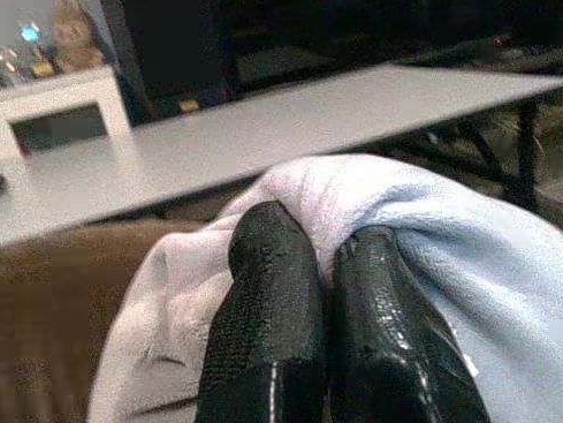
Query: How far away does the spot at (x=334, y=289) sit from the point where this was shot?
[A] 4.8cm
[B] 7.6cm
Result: [B]
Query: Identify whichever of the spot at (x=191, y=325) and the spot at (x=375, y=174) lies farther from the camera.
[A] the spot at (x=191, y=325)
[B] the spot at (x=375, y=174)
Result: [A]
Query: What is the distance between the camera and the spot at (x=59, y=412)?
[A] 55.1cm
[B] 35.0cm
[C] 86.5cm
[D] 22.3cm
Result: [A]
